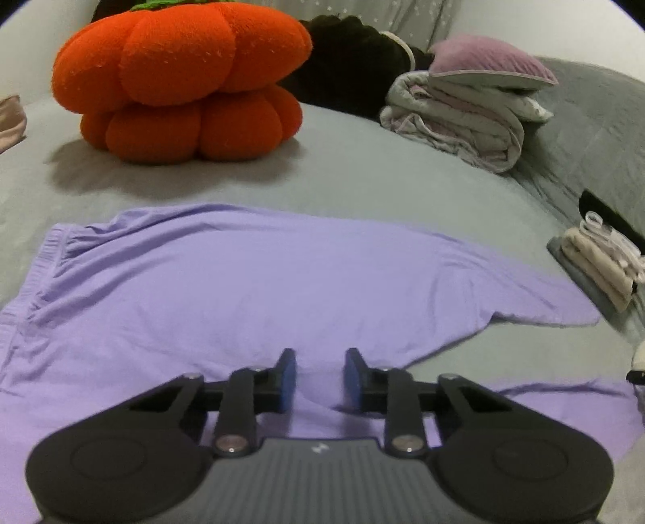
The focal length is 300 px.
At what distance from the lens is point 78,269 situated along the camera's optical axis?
16.7 cm

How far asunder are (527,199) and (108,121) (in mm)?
1032

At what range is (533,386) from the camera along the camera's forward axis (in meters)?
0.21

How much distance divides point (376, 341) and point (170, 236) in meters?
0.18

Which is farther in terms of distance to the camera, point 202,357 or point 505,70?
point 505,70

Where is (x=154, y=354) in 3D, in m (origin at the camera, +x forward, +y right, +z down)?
(0.154, -0.097, 0.041)

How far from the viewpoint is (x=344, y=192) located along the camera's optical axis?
0.39 meters

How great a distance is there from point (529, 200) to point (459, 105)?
377mm

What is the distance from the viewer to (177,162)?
1.129ft

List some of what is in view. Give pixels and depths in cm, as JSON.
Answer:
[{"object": "orange pumpkin cushion", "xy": [181, 80], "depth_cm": 23.0}, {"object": "purple garment", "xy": [250, 282], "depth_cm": 22.1}]

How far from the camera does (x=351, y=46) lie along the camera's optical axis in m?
0.72

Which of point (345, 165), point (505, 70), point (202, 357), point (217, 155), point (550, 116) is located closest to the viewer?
point (202, 357)

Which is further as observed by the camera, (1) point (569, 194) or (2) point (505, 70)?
(1) point (569, 194)

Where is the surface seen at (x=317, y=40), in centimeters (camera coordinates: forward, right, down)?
(71.2, -0.8, -75.4)

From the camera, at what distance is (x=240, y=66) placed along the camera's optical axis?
0.858 ft

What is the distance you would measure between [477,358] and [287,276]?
17.6 cm

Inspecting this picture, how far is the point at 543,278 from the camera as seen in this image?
380 mm

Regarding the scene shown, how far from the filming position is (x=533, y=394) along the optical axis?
20.4 centimetres
